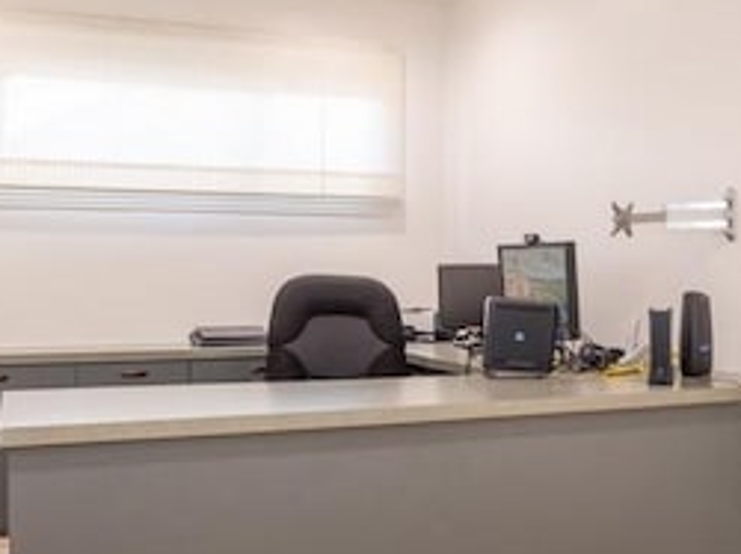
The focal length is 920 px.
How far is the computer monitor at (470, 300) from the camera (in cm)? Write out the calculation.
Edges: (451, 263), (451, 338)
True size ≈ 33.7 cm
Size in the image = 338 − 263 = 75 px
Distance = focal length × true size / size in the image = 920 × 33.7 / 75 = 413.4 cm
